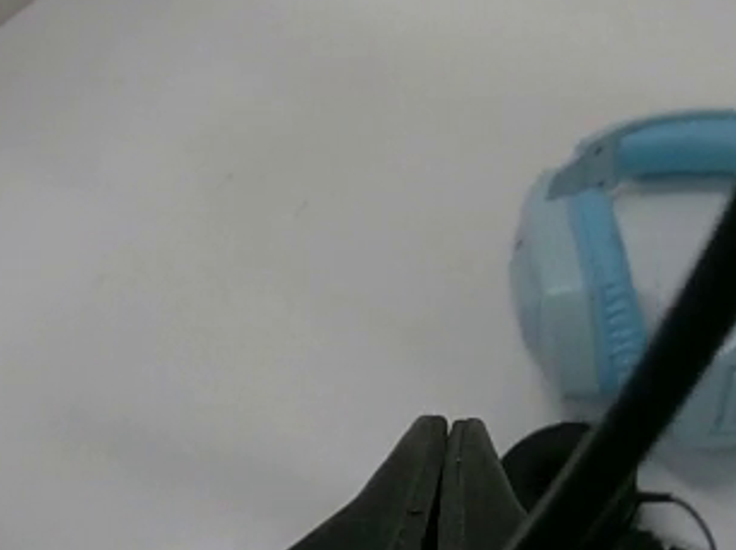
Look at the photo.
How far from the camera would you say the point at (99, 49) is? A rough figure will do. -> 77 centimeters.
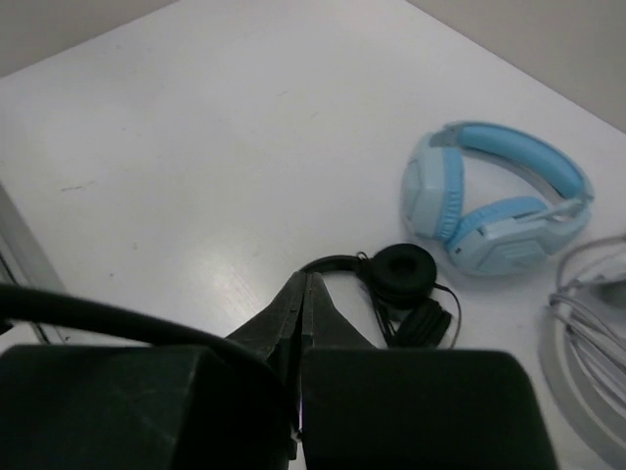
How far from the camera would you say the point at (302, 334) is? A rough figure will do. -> 9 centimeters.
